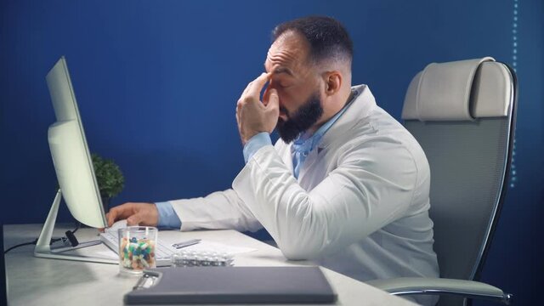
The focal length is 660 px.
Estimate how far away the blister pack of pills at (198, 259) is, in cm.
131.8
